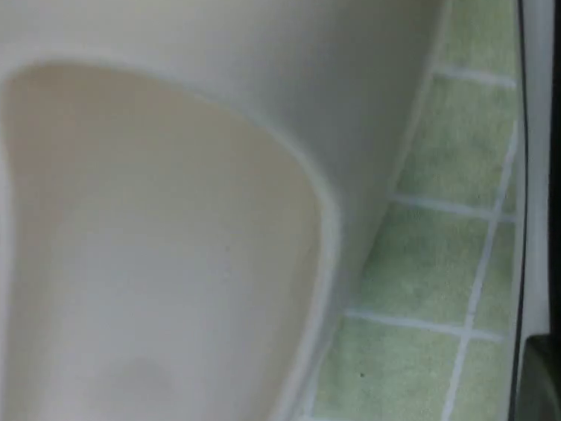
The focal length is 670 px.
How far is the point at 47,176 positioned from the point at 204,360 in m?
0.07

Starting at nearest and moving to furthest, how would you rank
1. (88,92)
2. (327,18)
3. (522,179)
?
(327,18)
(88,92)
(522,179)

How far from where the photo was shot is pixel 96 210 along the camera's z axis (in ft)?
0.63

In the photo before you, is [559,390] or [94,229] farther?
[94,229]

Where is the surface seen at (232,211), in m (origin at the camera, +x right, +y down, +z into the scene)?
(-0.014, 0.000, 0.198)

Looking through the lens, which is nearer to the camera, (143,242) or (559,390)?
(559,390)

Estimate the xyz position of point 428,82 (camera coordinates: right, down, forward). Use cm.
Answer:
(4.4, -3.8, 20.2)

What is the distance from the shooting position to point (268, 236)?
19.5 cm

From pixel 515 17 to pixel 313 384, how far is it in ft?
0.44

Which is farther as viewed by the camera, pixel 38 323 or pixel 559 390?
pixel 38 323

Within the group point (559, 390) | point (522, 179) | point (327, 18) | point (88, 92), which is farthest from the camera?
point (522, 179)

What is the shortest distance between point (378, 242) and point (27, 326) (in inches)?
4.28

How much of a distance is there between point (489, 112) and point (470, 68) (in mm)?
15

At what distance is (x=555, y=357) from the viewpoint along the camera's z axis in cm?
10.4

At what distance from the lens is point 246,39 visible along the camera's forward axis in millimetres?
125

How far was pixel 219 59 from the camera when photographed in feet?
0.41

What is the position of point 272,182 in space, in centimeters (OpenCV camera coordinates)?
(-0.2, -0.8, 19.1)

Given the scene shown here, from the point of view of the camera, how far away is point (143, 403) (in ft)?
0.69

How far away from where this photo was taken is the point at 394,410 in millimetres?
235

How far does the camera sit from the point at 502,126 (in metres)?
0.21

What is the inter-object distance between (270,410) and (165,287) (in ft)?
0.16

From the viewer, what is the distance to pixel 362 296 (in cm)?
22.4

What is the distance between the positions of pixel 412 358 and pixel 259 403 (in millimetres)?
60
